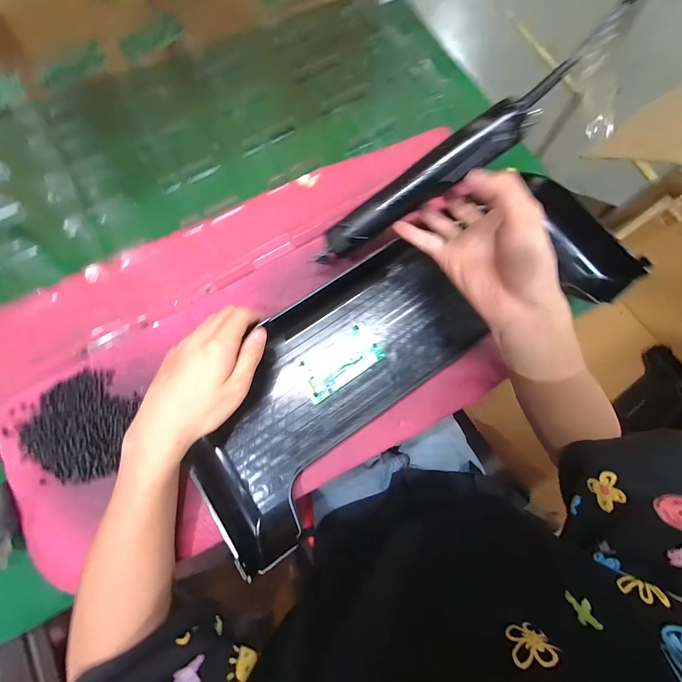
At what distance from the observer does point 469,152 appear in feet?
0.834

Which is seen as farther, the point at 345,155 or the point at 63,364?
the point at 345,155

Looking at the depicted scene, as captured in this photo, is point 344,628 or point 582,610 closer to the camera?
point 582,610

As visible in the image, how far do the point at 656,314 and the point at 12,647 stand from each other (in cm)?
150.0

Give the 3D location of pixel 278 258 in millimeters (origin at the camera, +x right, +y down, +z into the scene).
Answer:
(-74, -98, 353)

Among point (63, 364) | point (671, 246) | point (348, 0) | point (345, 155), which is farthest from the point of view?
point (671, 246)

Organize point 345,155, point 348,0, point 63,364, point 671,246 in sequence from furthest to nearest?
point 671,246, point 348,0, point 345,155, point 63,364

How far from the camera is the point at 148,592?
244 millimetres

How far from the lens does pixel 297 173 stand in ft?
1.253

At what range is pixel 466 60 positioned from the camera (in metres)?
1.766

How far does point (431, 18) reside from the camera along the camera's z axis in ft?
5.670

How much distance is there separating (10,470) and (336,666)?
36.2 centimetres

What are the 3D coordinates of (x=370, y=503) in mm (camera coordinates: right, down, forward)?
(45, 246, 450)

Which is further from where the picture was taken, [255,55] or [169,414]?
[255,55]

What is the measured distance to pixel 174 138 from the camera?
1.300 feet

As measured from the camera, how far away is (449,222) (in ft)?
0.964

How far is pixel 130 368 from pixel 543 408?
42.6 centimetres

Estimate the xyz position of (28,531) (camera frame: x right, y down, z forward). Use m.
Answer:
(-0.299, 0.182, 0.283)

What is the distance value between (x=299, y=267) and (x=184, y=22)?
2.606 feet

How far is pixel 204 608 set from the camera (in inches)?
11.25

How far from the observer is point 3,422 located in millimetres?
304

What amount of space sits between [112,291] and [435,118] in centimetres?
46.5

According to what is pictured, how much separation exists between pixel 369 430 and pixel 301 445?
0.239 ft
